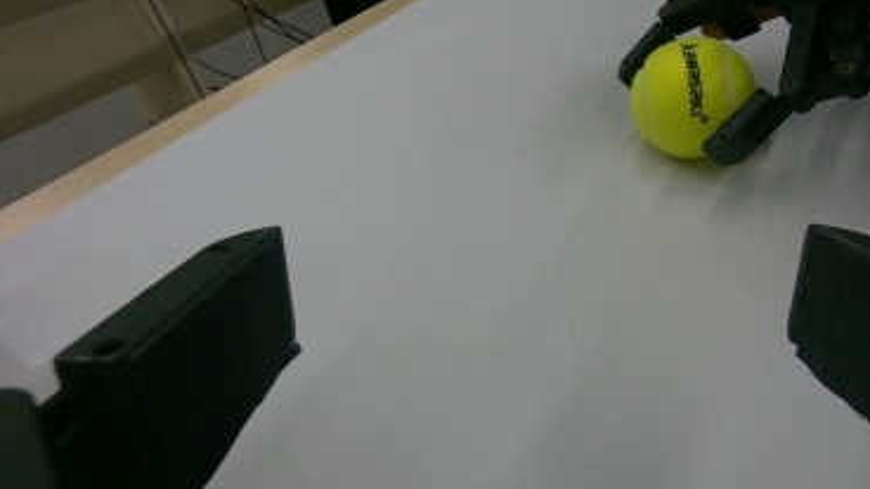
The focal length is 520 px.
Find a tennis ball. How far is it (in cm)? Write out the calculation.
Position in the image: (691, 83)
Endpoints: (647, 141), (725, 43)
Size in the image = sqrt((725 - 647)**2 + (141 - 43)**2) = 125 px
True size ~ 6.6 cm
Depth = focal length * true size / size in the image = 520 * 6.6 / 125 = 27.5 cm
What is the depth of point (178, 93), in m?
1.45
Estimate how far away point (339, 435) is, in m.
0.20
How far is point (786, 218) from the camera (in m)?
0.27
